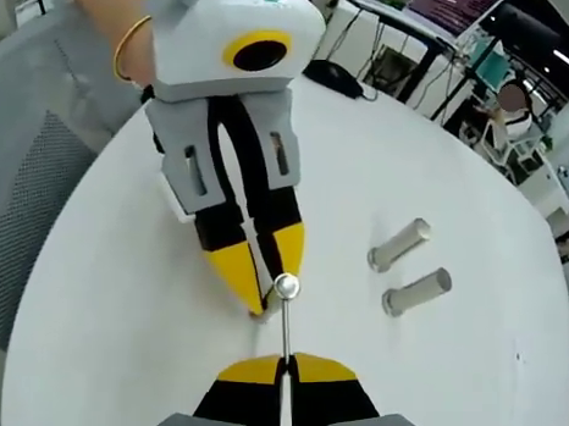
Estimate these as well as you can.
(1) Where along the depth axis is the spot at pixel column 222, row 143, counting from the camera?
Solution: I'd estimate 25.2 centimetres.
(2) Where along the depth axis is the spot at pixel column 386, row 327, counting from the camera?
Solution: I'd estimate 19.3 centimetres.
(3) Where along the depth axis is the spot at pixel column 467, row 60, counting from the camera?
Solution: I'd estimate 128.9 centimetres.
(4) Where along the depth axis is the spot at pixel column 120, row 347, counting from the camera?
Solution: I'd estimate 12.8 centimetres.
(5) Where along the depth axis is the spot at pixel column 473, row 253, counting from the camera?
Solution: I'd estimate 28.9 centimetres.
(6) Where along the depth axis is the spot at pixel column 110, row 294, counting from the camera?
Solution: I'd estimate 14.4 centimetres.
